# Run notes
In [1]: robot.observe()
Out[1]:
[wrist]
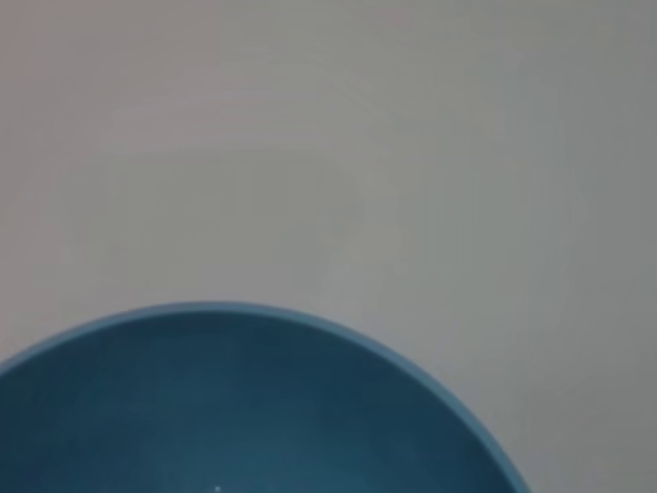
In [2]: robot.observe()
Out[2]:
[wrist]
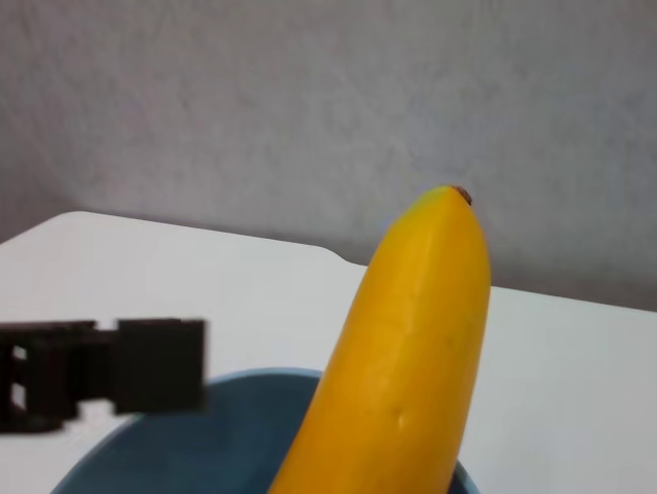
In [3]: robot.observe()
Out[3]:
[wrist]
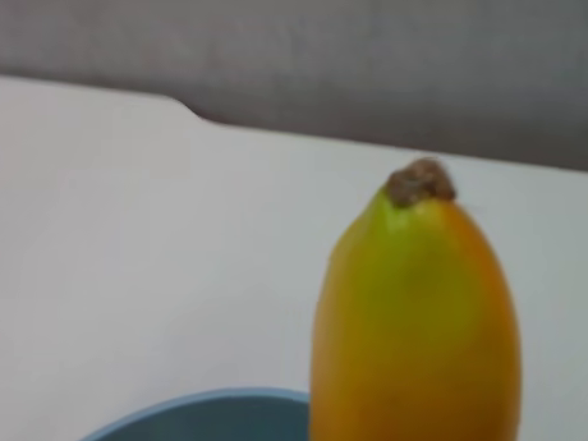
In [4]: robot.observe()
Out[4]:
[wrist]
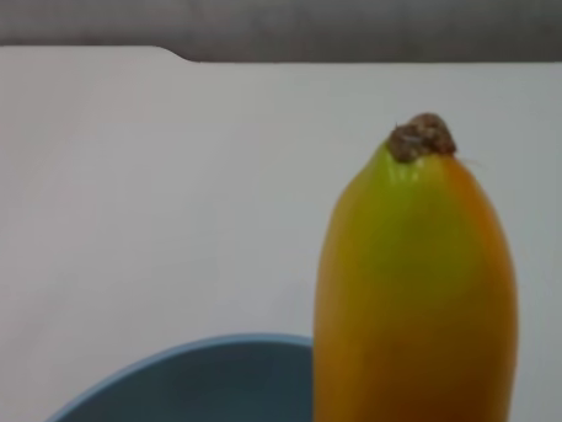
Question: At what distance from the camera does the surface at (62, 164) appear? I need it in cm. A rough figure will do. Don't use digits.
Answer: Forty-eight centimetres.

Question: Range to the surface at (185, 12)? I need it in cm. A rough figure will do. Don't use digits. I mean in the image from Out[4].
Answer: Fifty-seven centimetres.

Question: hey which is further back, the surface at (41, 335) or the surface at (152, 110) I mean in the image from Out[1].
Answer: The surface at (152, 110).

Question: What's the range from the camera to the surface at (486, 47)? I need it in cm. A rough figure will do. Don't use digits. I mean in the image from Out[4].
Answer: Fifty centimetres.

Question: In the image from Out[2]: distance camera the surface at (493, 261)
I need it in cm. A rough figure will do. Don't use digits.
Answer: Fifty-nine centimetres.

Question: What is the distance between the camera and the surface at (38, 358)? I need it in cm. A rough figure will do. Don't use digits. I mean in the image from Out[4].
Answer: Thirty-five centimetres.

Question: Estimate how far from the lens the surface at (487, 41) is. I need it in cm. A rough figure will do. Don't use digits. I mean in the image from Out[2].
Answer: Fifty centimetres.

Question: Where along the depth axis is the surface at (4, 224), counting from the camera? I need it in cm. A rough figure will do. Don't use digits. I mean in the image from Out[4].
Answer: Forty-four centimetres.

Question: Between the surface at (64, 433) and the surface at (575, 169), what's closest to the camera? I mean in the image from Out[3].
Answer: The surface at (64, 433).

